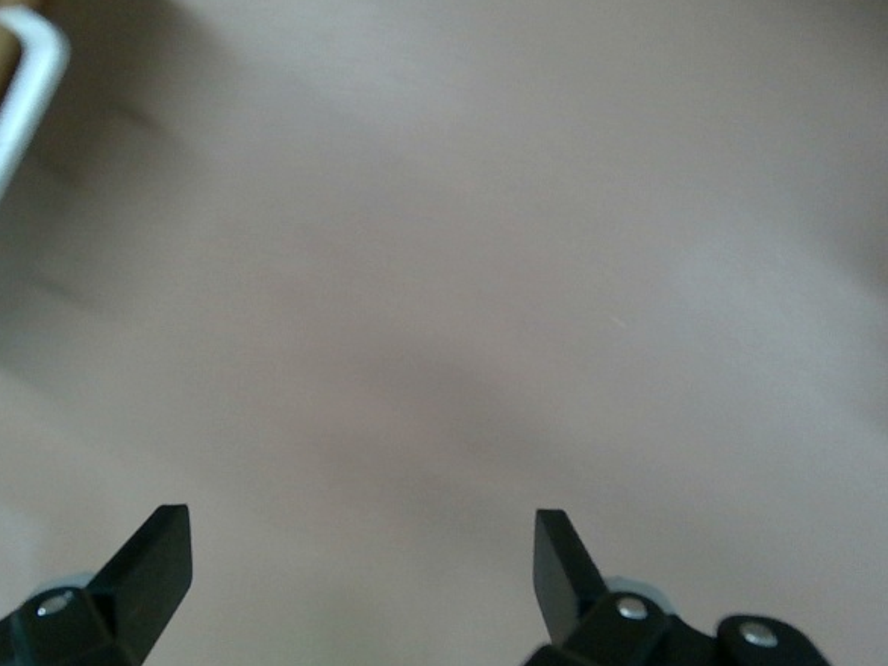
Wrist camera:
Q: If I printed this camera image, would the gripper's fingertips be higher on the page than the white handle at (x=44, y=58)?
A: no
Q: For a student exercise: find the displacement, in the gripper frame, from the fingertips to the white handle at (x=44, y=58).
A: left by 21.9 centimeters / up by 19.6 centimeters / forward by 23.5 centimeters
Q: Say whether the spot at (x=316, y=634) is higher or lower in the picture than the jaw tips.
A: lower
